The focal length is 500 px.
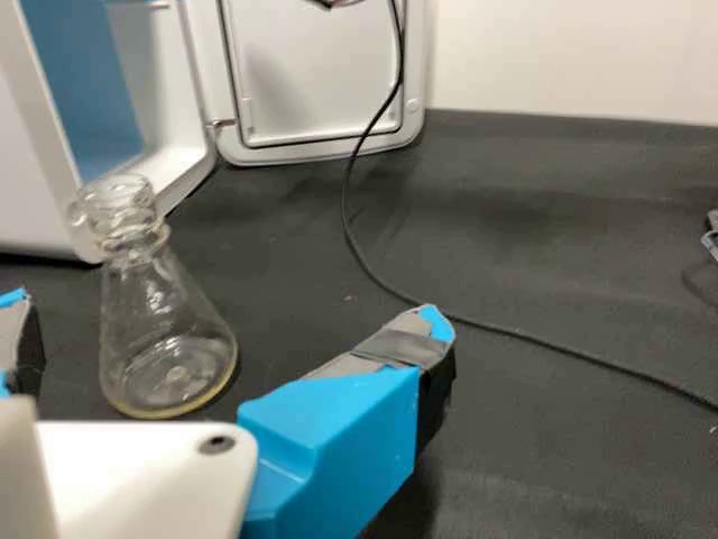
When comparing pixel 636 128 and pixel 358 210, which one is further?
pixel 636 128

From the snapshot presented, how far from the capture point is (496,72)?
0.73m

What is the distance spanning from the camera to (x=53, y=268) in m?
0.43

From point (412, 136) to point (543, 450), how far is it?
469 millimetres

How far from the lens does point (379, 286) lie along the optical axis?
398 millimetres

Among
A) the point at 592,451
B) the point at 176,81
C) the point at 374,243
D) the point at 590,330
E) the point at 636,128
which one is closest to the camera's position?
the point at 592,451

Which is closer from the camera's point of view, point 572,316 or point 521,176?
point 572,316

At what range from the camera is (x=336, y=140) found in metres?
0.63

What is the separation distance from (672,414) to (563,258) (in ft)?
0.54

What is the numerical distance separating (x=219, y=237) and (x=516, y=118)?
48.4 centimetres

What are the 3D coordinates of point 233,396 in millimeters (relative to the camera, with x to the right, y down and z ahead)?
(-75, 77, 308)

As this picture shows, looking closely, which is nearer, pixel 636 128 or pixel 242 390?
pixel 242 390

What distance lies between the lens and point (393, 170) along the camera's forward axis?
594 millimetres

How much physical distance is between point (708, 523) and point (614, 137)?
534mm

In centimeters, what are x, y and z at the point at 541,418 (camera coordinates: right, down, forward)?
(10.4, 8.3, 28.7)

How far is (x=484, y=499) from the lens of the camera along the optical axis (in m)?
0.25

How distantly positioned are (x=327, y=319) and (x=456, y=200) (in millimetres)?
227

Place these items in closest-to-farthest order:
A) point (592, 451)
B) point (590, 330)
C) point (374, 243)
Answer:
1. point (592, 451)
2. point (590, 330)
3. point (374, 243)

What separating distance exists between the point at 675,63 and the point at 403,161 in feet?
1.27

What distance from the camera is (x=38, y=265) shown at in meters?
0.44

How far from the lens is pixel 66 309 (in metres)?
0.39

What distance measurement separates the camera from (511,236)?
0.46 metres

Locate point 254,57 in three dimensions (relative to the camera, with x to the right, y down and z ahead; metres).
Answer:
(-0.114, -0.236, 0.560)
